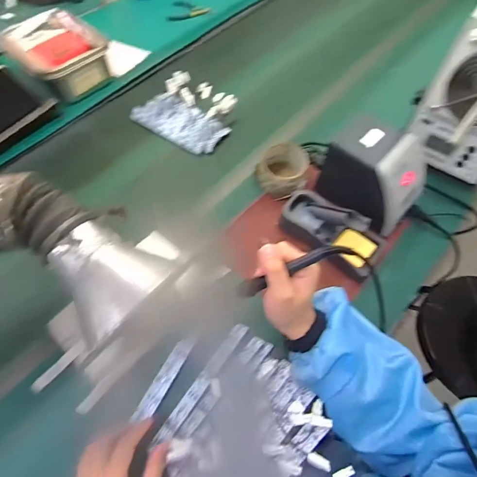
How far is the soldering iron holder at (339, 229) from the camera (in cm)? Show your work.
Edge pixels: (287, 200), (375, 260)
Actual size ≈ 17.0 cm
Size in the image = √((375 − 287)² + (260 − 200)²) = 107 px
Focal length ≈ 340 px
Depth = focal length × actual size ÷ size in the image = 340 × 17.0 ÷ 107 = 54.0 cm
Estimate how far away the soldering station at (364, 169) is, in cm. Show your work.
Edge pixels: (331, 142), (417, 199)
Actual size ≈ 17.1 cm
Size in the image = √((417 − 331)² + (199 − 142)²) = 103 px
Depth = focal length × actual size ÷ size in the image = 340 × 17.1 ÷ 103 = 56.4 cm
